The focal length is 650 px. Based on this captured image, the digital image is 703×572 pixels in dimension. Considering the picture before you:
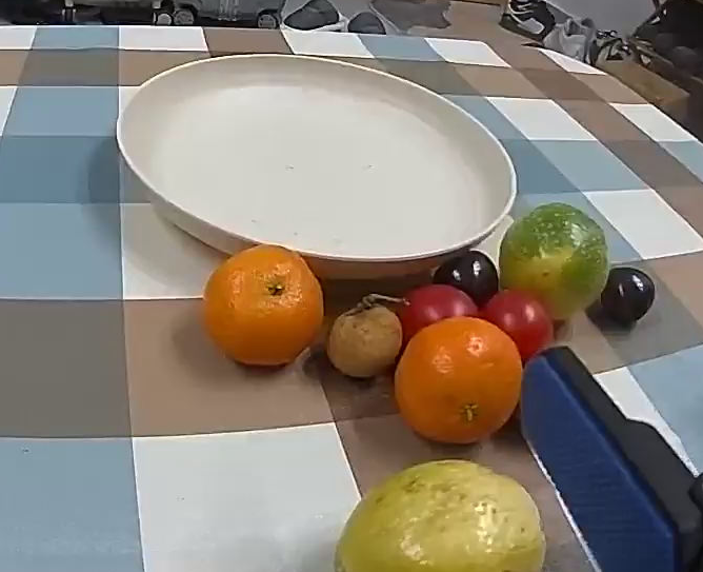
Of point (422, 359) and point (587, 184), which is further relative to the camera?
point (587, 184)

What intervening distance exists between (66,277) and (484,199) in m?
0.200

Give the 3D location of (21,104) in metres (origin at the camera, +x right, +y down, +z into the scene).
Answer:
(-0.192, -0.102, 0.332)

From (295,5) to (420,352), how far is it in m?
2.021

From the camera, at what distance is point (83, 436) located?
188mm

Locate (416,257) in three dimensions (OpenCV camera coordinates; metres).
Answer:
(0.025, -0.011, 0.253)

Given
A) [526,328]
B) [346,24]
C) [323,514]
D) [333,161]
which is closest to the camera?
[323,514]

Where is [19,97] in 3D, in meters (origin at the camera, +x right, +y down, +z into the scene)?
(-0.198, -0.108, 0.339)

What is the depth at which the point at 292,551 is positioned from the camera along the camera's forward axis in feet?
0.577

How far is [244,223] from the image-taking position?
28.4 centimetres

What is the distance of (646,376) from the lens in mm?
259

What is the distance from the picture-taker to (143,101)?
12.27 inches

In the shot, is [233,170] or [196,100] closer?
[233,170]

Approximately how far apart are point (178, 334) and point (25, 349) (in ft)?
0.183

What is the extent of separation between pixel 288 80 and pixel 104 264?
18.9 cm

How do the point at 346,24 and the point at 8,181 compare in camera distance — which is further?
the point at 346,24

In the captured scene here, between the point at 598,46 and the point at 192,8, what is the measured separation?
4.170 ft

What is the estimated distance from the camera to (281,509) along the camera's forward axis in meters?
0.186

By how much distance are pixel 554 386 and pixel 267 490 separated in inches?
4.47

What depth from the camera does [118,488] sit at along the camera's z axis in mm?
178

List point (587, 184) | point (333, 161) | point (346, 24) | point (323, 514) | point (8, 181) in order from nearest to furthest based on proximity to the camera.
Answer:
point (323, 514)
point (8, 181)
point (333, 161)
point (587, 184)
point (346, 24)

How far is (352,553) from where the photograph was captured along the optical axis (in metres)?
0.143

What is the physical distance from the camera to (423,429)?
0.203 m
